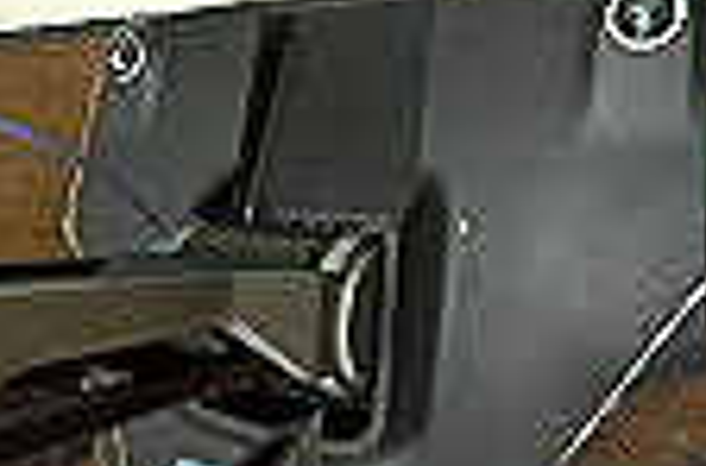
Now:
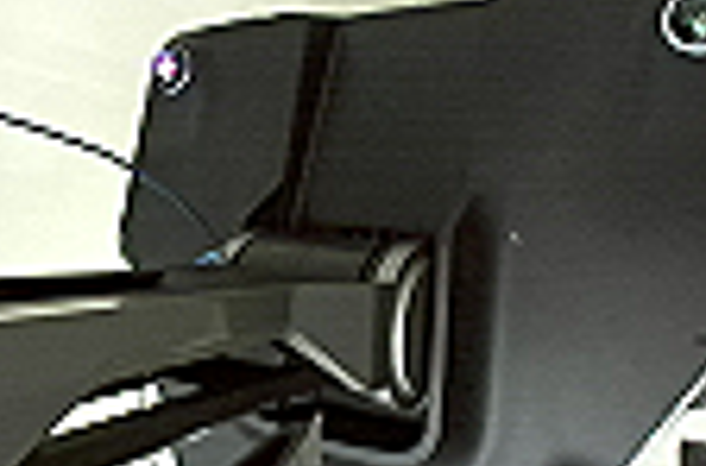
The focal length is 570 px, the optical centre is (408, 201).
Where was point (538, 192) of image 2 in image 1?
[487, 182]
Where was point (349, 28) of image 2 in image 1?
[305, 16]
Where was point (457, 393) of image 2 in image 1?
[402, 381]
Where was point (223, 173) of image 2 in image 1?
[175, 161]
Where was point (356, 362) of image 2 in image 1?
[299, 349]
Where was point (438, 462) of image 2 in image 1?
[385, 449]
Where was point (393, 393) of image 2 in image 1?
[337, 380]
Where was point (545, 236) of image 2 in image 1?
[492, 225]
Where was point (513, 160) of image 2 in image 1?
[463, 151]
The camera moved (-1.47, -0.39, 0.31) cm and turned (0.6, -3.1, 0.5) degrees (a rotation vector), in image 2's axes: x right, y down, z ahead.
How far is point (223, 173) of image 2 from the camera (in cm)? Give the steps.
Same point in image 1: (175, 161)
Lens distortion: small
With the camera's turn undone = (175, 161) rotated by (-0.6, 3.1, -0.5) degrees = (210, 170)
Parallax in x = 210 − 223 = -13 px
Pixels from centre = 210 − 408 = -198 px
Depth = (focal length × move right − pixels from centre × move ahead) ÷ parallax = (570 × (-1.47) − (-198) × 0.31) ÷ (-13) = (-837.9 − (-61.38)) ÷ (-13) = -776.52 ÷ (-13) = 59.7 cm
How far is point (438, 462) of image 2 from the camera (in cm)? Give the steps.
Same point in image 1: (385, 449)
Lens distortion: small
With the camera's turn undone = (385, 449) rotated by (-0.6, 3.1, -0.5) degrees = (418, 456)
Parallax in x = 418 − 438 = -20 px
Pixels from centre = 418 − 408 = 10 px
Depth = (focal length × move right − pixels from centre × move ahead) ÷ parallax = (570 × (-1.47) − 10 × 0.31) ÷ (-20) = (-837.9 − 3.1) ÷ (-20) = -841 ÷ (-20) = 42.0 cm
